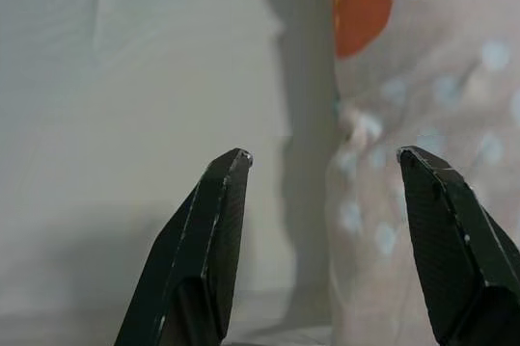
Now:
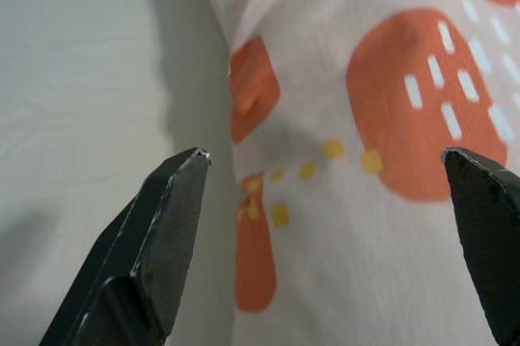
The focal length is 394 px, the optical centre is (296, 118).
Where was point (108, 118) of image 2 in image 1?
[202, 38]
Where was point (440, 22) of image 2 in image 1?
out of view
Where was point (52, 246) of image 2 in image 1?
[172, 126]
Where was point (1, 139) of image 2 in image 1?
[133, 61]
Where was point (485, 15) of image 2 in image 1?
out of view
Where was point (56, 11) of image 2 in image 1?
out of view
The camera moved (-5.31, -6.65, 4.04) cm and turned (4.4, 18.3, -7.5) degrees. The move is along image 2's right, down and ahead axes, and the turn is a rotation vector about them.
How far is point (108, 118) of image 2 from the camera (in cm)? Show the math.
Same point in image 1: (202, 38)
Lens distortion: small
Corrected for the turn = (202, 38) rotated by (-4.4, -18.3, 7.5) degrees = (67, 39)
Parallax in y = 39 - 118 = -79 px
Pixels from centre = 39 - 118 = -79 px
Depth = (focal length * move down - pixels from centre * move ahead) / parallax = (394 * (-6.65) - (-79) * 4.04) / (-79) = (-2620.1 - (-319.16)) / (-79) = -2300.94 / (-79) = 29.1 cm
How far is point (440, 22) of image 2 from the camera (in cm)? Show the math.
Same point in image 1: out of view, so can't triangulate
Estimated depth ~ 19.5 cm
